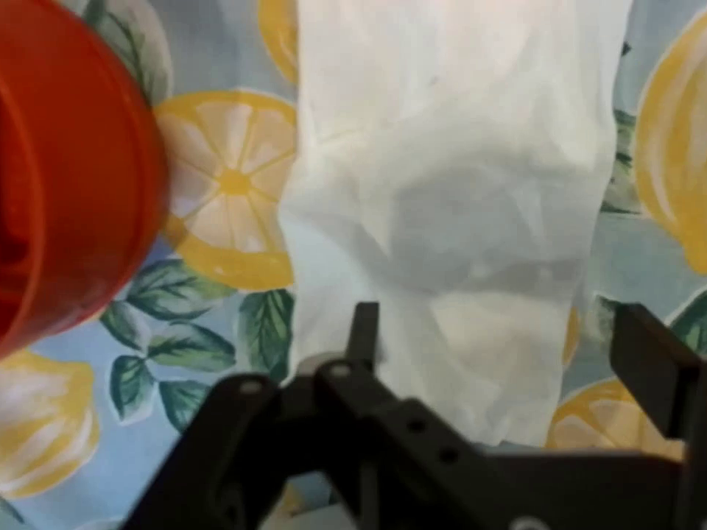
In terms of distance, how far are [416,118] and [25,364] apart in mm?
194

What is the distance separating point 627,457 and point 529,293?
0.09 meters

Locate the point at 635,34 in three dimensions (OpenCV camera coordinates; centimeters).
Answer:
(8.7, -7.2, 16.0)

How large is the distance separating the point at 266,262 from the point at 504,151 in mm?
96

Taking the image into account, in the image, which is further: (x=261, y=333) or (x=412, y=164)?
(x=261, y=333)

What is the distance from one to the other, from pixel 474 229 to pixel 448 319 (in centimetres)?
3.5

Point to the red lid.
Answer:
[90,192]

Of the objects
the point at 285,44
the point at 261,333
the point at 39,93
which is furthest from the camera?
the point at 261,333

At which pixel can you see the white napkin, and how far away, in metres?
(459, 213), 0.175 metres

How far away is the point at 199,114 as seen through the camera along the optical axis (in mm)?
194

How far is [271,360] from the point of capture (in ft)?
0.72

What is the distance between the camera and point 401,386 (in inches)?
7.54

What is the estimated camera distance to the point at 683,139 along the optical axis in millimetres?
166

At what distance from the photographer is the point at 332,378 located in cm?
11.7

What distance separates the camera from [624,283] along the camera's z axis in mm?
184

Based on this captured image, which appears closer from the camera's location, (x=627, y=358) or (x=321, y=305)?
(x=627, y=358)

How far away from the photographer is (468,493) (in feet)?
0.24

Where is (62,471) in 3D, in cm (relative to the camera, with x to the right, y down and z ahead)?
(-12.9, 9.2, 25.3)

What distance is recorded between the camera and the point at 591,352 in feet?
0.63
